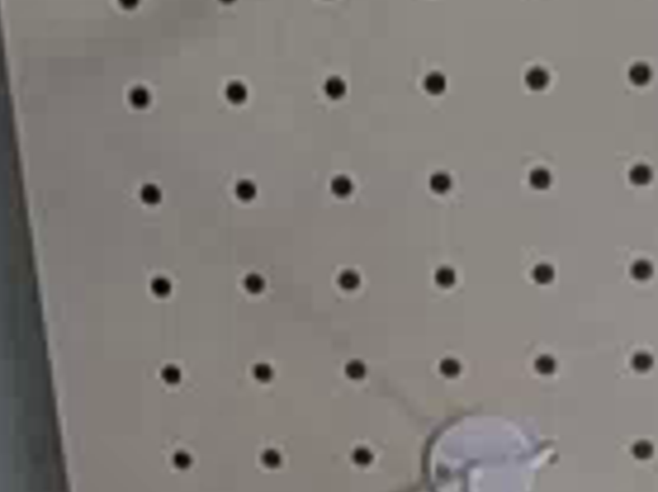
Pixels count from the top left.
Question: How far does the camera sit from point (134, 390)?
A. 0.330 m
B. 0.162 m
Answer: A

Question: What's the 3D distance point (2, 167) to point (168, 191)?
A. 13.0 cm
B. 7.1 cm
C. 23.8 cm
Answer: B

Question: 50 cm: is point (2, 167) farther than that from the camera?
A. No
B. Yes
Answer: A

